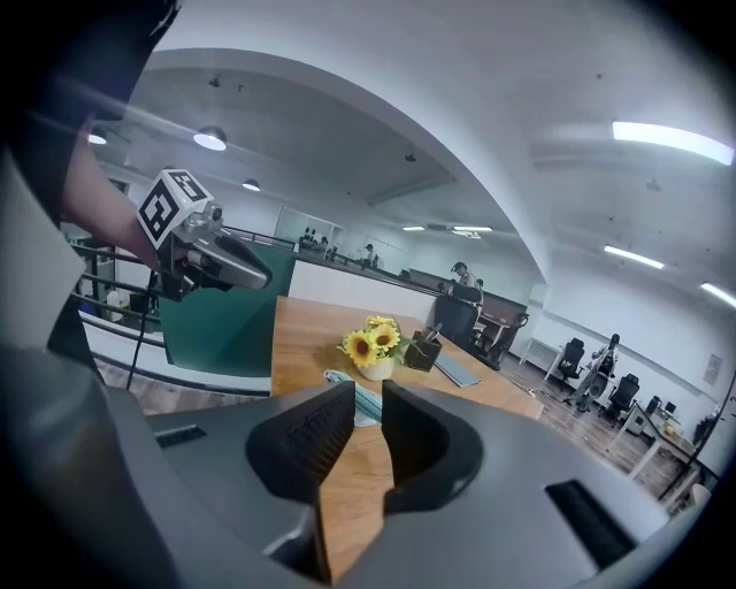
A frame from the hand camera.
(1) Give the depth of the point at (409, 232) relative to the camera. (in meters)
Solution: 4.80 meters or so.
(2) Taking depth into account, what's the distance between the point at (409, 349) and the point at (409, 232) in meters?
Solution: Just about 4.74 meters.
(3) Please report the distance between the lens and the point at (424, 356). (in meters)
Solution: The depth is 0.57 meters.
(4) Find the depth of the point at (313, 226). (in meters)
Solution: It's 4.07 meters away.
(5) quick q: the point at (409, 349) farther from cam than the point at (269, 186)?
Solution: Nope
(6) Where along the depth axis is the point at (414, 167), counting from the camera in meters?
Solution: Approximately 2.58 meters.
